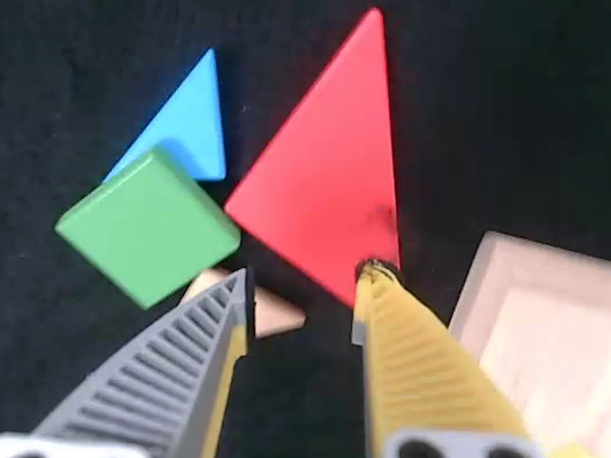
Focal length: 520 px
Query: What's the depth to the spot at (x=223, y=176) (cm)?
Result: Looks like 14.1 cm.
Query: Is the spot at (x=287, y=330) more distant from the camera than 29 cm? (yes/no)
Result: no
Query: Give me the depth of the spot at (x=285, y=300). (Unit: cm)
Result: I'd say 16.1 cm.
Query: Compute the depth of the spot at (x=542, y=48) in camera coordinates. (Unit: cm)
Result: Maybe 14.8 cm.
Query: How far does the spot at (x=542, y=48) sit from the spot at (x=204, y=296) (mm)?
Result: Close to 115 mm.
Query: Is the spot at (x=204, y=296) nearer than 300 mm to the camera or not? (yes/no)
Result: yes
